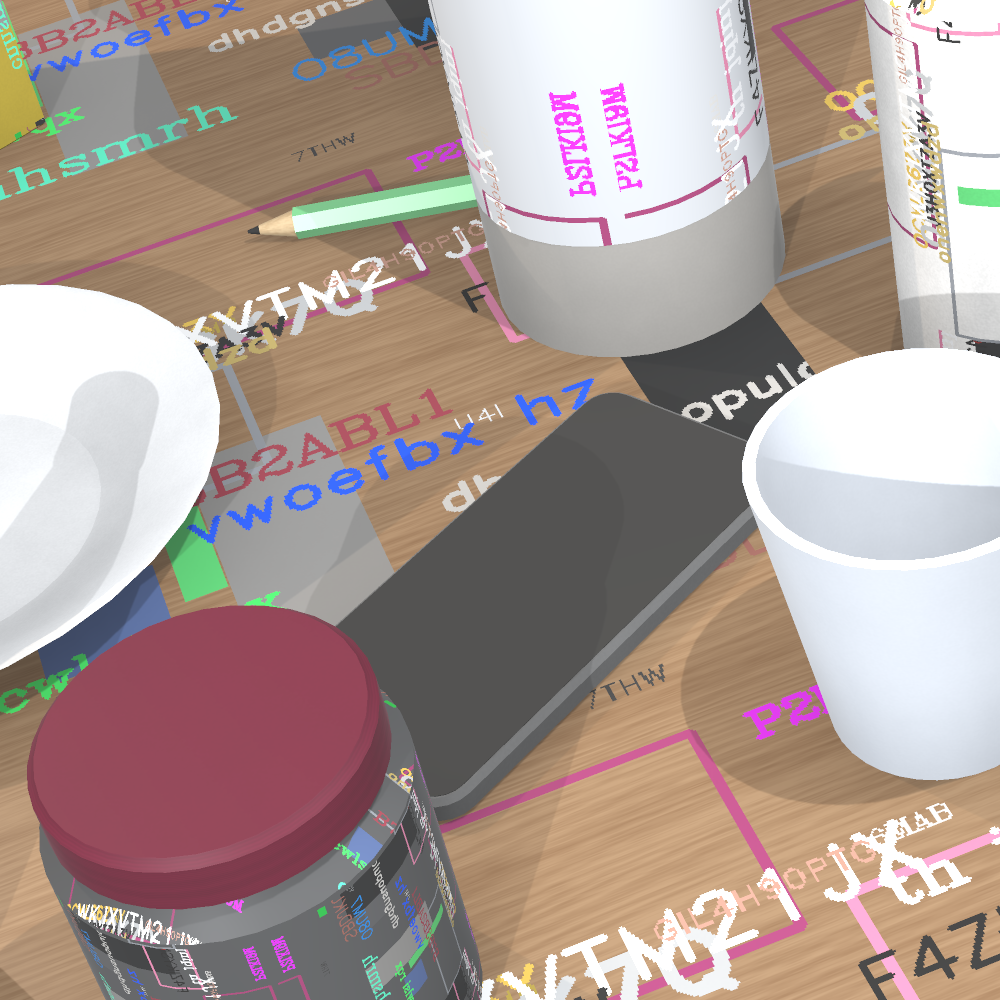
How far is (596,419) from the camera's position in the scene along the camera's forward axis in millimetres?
700

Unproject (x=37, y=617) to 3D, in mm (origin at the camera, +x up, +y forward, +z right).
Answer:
(-32, 680, -125)

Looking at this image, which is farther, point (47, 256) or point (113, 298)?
point (47, 256)

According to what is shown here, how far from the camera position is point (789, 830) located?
58.6 cm

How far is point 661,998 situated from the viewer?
1.827ft

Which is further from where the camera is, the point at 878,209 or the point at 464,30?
the point at 878,209

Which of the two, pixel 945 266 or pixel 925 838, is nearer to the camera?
pixel 925 838

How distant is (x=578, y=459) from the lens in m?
0.689

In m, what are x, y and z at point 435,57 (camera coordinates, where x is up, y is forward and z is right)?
(0.155, 0.882, -0.023)

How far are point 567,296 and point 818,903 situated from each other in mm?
222

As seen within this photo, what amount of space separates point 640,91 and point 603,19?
0.025 m

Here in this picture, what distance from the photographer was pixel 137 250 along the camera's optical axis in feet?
2.710

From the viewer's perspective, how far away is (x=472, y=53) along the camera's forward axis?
2.236 ft

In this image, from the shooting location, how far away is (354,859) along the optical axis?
0.498 m

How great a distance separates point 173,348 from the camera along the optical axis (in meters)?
0.743

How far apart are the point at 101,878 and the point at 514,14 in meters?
0.277

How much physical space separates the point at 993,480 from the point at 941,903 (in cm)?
10.1
